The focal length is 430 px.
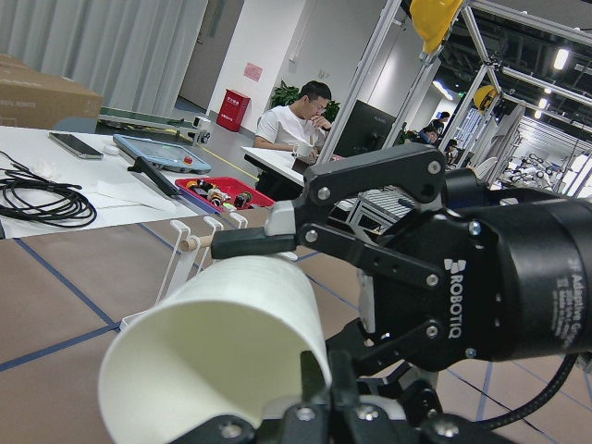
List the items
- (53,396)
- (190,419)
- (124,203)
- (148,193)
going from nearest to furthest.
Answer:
(190,419), (53,396), (124,203), (148,193)

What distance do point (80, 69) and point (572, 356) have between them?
424.8cm

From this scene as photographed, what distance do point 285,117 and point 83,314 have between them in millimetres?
2469

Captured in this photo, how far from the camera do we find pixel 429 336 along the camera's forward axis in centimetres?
19.7

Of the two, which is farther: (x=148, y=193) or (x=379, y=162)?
(x=148, y=193)

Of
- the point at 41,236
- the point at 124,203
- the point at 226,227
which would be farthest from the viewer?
the point at 124,203

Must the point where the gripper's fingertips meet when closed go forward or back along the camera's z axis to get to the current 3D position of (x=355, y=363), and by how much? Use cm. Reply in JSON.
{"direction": "forward", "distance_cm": 3.9}

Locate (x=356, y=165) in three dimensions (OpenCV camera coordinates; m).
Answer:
(0.025, -0.025, 0.180)

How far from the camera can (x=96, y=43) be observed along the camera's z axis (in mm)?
3676

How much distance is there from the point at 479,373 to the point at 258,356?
0.826 metres

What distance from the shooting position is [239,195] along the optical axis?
140.0 cm

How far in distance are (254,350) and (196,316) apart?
0.032 m

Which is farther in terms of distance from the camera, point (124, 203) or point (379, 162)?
point (124, 203)

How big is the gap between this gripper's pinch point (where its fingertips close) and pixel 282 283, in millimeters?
40

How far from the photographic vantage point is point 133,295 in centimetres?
65.1

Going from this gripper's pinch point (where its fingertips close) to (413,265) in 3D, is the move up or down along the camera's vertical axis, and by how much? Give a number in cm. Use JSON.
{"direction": "up", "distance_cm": 3.9}

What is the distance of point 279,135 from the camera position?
2.869m

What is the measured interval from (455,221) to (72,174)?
115.5 centimetres

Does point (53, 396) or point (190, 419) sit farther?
point (53, 396)

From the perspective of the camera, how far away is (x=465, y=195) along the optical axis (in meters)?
0.217

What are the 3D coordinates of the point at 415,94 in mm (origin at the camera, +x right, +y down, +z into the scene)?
(504, -554, 1840)

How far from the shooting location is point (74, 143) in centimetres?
130.9

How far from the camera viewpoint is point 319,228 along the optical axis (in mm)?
183

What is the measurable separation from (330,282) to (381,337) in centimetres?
79.0

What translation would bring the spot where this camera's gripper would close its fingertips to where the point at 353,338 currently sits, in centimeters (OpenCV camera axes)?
(1.6, 0.0, 5.6)

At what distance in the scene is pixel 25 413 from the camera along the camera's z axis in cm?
41.7

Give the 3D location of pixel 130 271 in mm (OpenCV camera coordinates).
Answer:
(-276, 79, 707)
